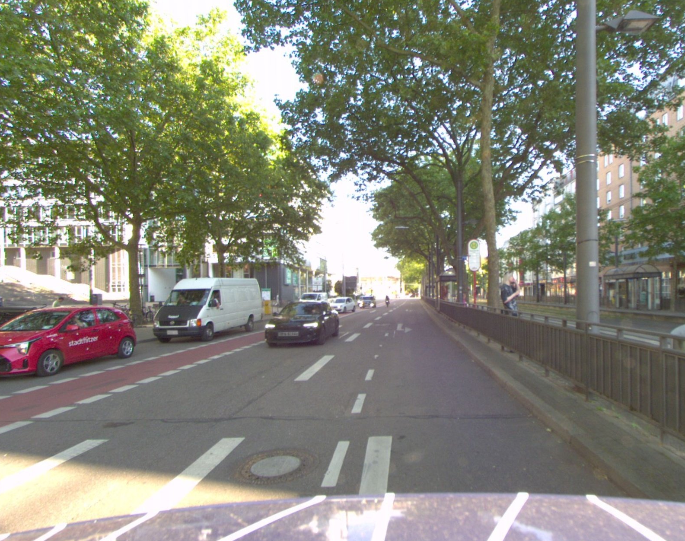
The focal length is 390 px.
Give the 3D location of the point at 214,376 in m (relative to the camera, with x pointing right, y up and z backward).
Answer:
(-2.73, -2.33, -8.83)

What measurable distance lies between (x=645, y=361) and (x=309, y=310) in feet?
44.1

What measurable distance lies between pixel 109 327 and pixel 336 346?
6.23 metres

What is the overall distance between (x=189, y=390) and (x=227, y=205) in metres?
23.2

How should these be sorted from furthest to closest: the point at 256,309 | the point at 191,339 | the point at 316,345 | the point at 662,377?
the point at 256,309 → the point at 191,339 → the point at 316,345 → the point at 662,377

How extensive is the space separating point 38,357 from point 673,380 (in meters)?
10.8

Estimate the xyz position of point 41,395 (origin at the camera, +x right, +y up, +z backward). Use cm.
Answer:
(-549, -235, -788)

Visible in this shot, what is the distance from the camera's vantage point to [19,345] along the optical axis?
8828 millimetres

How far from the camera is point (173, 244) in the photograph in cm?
3517

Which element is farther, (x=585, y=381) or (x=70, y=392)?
(x=70, y=392)

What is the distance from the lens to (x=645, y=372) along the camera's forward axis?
3.29m

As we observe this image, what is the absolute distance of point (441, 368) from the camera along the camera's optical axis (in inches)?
329

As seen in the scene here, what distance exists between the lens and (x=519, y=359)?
23.6 feet

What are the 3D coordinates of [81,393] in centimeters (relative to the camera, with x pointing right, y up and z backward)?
(-479, -233, -786)

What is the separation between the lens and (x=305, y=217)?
32693 mm

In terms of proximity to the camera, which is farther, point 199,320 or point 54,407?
point 199,320

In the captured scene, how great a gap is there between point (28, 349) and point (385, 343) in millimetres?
9021

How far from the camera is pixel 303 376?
8325 millimetres

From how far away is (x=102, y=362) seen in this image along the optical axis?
1169 cm

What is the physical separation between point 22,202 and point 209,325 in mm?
13664

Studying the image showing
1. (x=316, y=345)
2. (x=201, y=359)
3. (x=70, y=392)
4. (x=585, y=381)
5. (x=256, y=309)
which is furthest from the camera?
(x=256, y=309)

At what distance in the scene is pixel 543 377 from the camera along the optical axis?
632 centimetres

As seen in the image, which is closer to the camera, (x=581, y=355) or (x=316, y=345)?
(x=581, y=355)
